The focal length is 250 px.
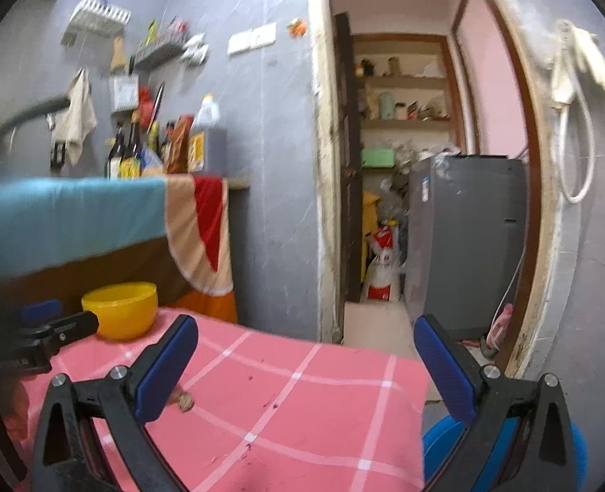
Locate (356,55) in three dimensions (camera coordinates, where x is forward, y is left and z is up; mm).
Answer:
(1640, -453, 1601)

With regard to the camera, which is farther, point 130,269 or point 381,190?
point 381,190

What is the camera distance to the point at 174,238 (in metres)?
0.47

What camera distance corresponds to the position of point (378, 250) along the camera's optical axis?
152.3 centimetres

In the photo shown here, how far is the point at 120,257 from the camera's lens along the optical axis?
1.174 feet

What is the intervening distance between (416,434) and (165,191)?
0.52 metres

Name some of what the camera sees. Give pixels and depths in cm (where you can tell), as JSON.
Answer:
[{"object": "blue bucket", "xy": [438, 445]}, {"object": "brown scrap", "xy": [185, 402], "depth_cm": 20.8}]

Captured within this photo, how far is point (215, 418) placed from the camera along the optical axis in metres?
0.20

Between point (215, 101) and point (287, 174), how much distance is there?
1.208 feet

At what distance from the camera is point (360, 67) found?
63.62 inches

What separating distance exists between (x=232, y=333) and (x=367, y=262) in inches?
53.92

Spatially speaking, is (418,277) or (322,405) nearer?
(322,405)

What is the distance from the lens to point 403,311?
137.1 centimetres

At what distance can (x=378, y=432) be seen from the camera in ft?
0.53

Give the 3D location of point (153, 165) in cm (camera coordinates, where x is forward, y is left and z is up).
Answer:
(62.8, 44.5, 23.9)

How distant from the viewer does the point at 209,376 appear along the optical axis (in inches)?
10.28

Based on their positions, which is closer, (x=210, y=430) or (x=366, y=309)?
(x=210, y=430)

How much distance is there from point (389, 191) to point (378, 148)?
460 mm
